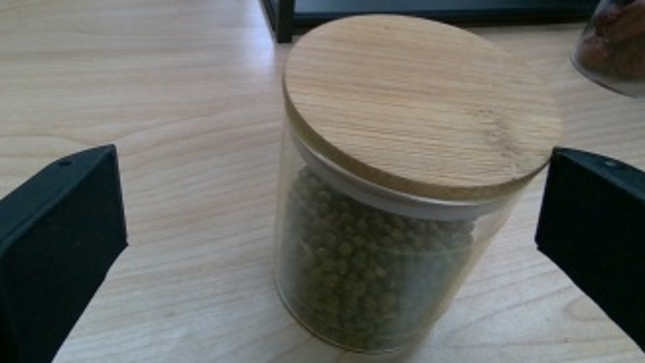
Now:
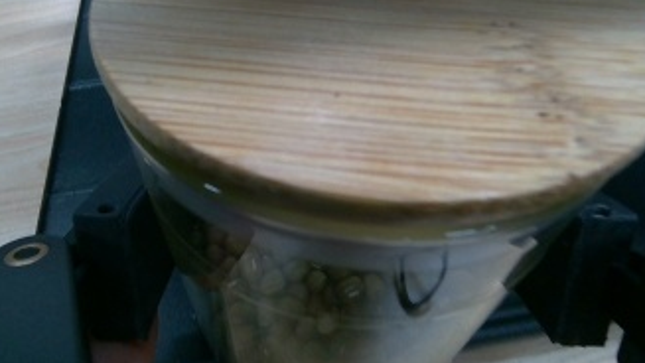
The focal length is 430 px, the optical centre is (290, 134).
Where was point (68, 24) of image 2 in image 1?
out of view
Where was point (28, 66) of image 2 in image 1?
out of view
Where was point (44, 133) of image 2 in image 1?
out of view
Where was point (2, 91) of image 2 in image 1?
out of view
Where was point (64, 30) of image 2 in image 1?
out of view
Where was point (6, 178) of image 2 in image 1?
out of view
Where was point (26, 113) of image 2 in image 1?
out of view
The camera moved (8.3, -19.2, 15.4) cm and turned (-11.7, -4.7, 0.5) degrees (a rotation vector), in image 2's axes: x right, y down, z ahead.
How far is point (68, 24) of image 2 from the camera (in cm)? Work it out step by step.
In image 1: out of view, so can't triangulate
Estimated depth: about 19.9 cm
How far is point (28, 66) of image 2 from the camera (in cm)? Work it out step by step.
In image 1: out of view, so can't triangulate
Estimated depth: about 18.3 cm
